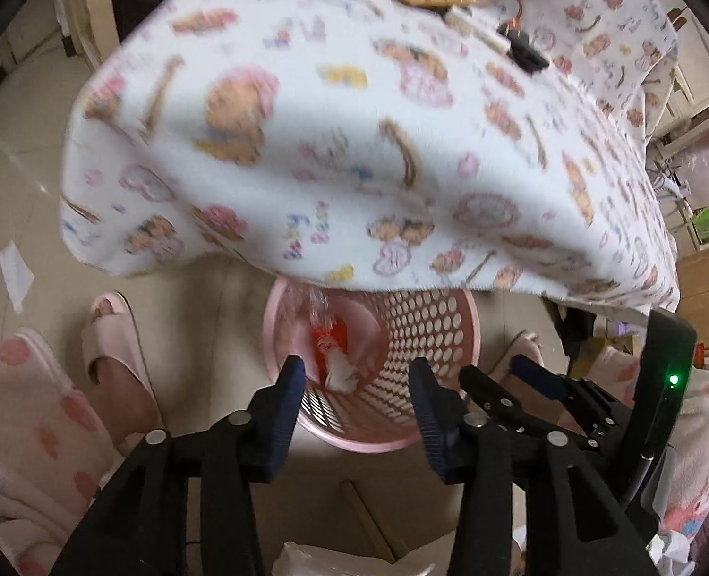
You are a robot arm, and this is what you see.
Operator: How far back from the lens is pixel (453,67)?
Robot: 10.8 cm
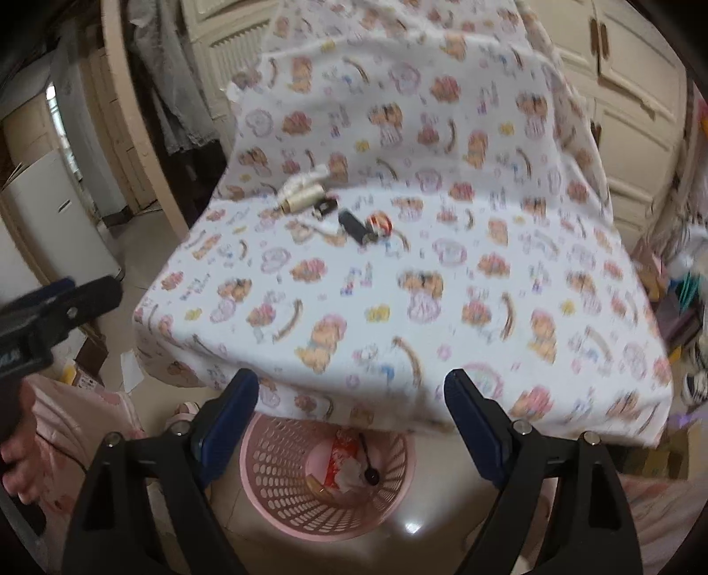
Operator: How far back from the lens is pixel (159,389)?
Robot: 62.4 cm
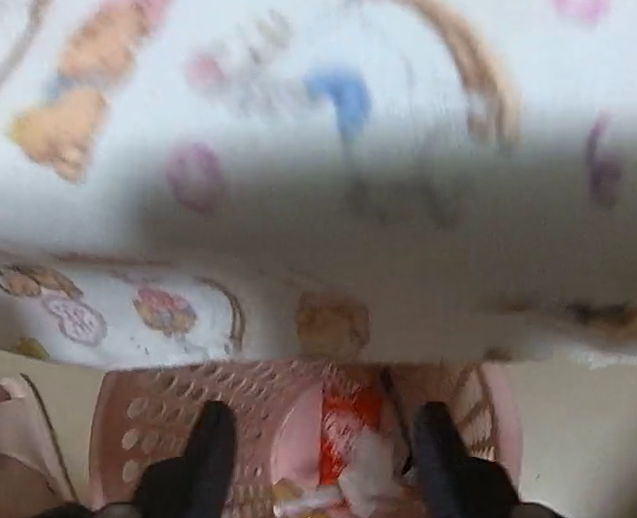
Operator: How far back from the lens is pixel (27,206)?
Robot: 8.9 cm
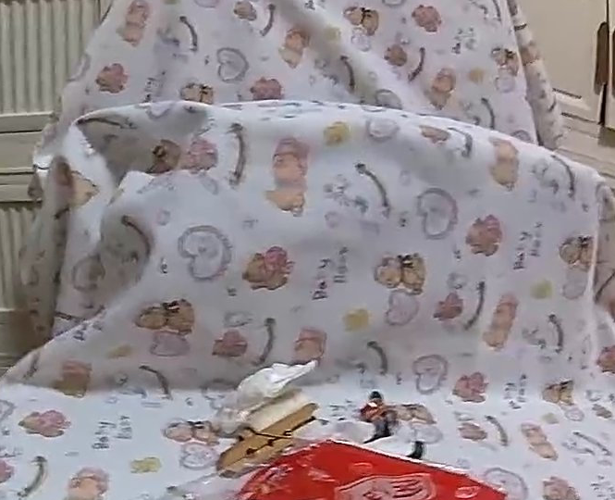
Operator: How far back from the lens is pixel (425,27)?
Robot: 58.3 cm
